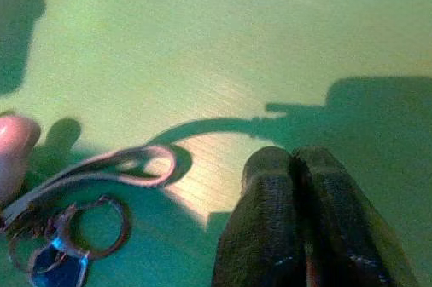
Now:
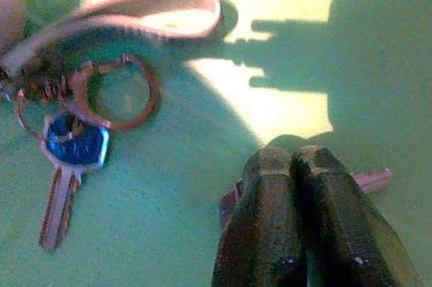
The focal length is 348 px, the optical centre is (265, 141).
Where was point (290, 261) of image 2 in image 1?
on the gripper
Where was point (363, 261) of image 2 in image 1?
on the gripper
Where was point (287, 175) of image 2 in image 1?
on the gripper
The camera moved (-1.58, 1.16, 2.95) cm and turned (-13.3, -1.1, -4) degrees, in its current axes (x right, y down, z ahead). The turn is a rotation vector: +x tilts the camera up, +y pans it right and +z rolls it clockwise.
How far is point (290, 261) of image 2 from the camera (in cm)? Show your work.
Match in image 1: it moves with the camera, so can't triangulate
Depth by eye ≈ 6.0 cm
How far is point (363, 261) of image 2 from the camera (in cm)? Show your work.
Match in image 1: it moves with the camera, so can't triangulate
Depth by eye ≈ 5.8 cm
